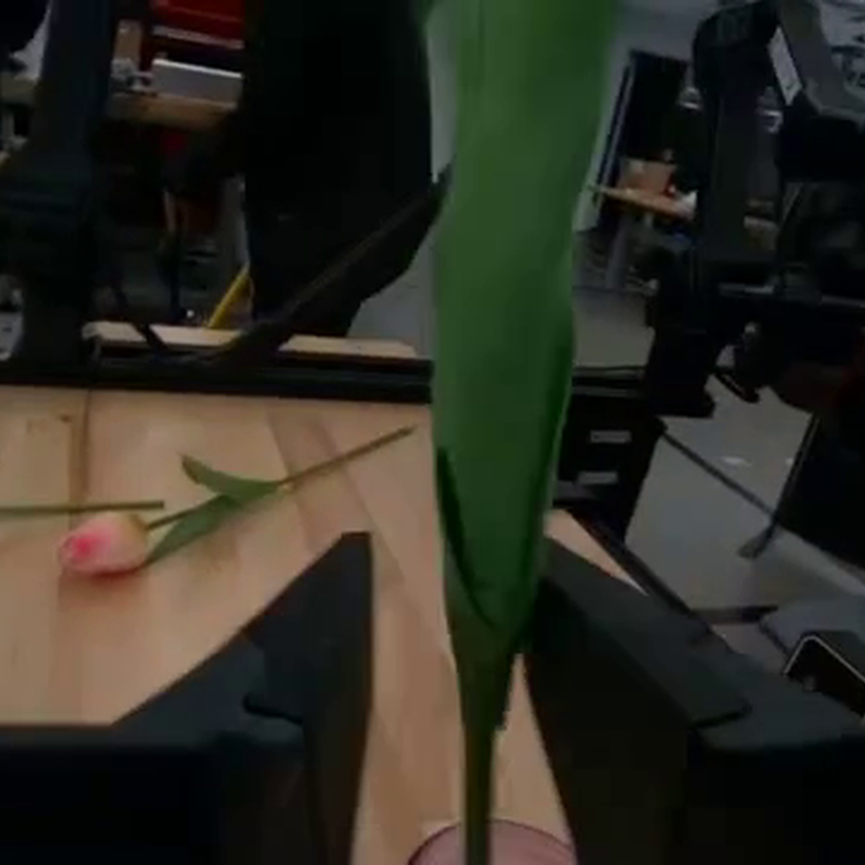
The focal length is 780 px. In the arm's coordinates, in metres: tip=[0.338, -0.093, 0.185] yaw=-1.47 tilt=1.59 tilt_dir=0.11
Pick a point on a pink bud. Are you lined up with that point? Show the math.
Pink bud: at (104, 549)
Spot straight below the gripper: below the picture
Error right in the picture ≈ -0.129 m
Error up in the picture ≈ 0.250 m
Picture right, in the arm's axes = (cos(yaw), sin(yaw)) = (cos(-1.47), sin(-1.47)) = (0.101, -0.995)
Picture up, in the arm's axes = (-sin(yaw), cos(yaw)) = (0.995, 0.101)
Move = error right × picture right + error up × picture up = -0.129 × (0.101, -0.995) + 0.250 × (0.995, 0.101) = (0.236, 0.154) m
New position = tip + move = (0.338, -0.093) + (0.236, 0.154) = (0.574, 0.061) m
Distance to move = √(0.236² + 0.154²) = 0.282 m
Lined up (within 0.02 m)? 0.282 ≥ 0.02, so no
